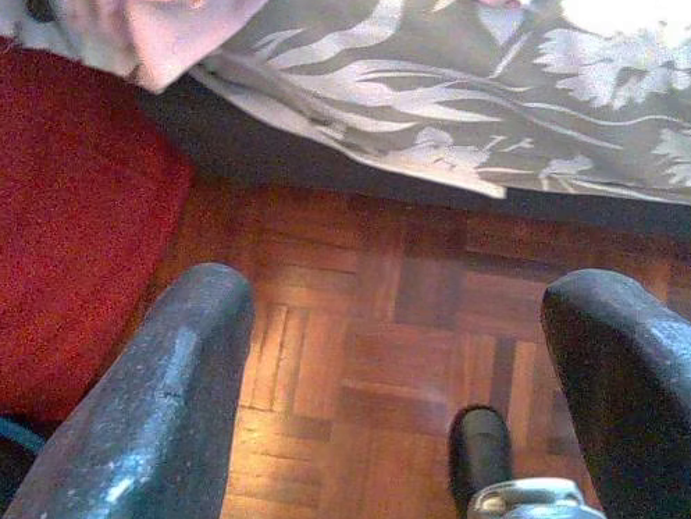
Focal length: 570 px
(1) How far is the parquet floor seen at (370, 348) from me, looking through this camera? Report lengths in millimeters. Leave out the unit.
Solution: 683
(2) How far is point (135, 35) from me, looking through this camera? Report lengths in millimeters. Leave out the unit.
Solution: 316
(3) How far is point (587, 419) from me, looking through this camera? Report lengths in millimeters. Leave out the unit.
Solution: 86
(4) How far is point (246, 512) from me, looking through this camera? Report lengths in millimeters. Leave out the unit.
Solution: 662
